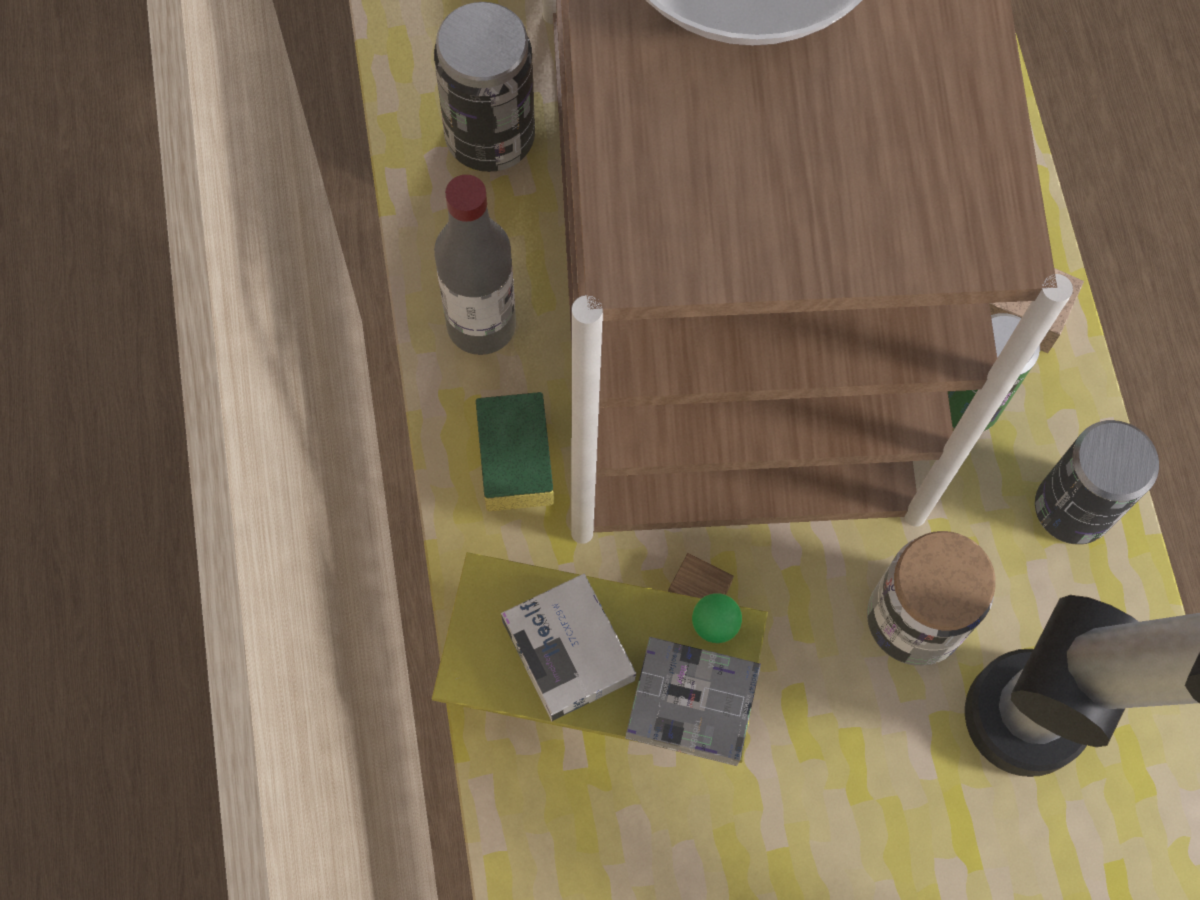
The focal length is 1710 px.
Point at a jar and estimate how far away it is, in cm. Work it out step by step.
Position in the image: (485, 86)
Opposite edges: (438, 88), (533, 85)
Size in the image = √((533 - 438)² + (88 - 85)²) = 95 px
Actual size ≈ 7.8 cm
Depth = focal length · actual size / size in the image = 1710 · 7.8 / 95 = 140.4 cm
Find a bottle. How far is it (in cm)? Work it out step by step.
Position in the image: (475, 271)
Opposite edges: (436, 267), (511, 261)
Size in the image = √((511 - 436)² + (267 - 261)²) = 75 px
Actual size ≈ 5.8 cm
Depth = focal length · actual size / size in the image = 1710 · 5.8 / 75 = 132.2 cm
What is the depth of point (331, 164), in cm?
252.1
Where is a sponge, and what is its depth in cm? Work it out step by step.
Position in the image: (514, 451)
Opposite edges: (509, 395), (520, 507)
Size in the image = √((520 - 509)² + (507 - 395)²) = 113 px
Actual size ≈ 9.2 cm
Depth = focal length · actual size / size in the image = 1710 · 9.2 / 113 = 139.2 cm
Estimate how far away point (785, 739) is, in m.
1.34
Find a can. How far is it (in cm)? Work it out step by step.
Position in the image: (1096, 482)
Opposite edges: (1065, 452), (1126, 512)
Size in the image = √((1126 - 1065)² + (512 - 452)²) = 86 px
Actual size ≈ 6.6 cm
Depth = focal length · actual size / size in the image = 1710 · 6.6 / 86 = 131.2 cm
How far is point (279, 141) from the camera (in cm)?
153.9
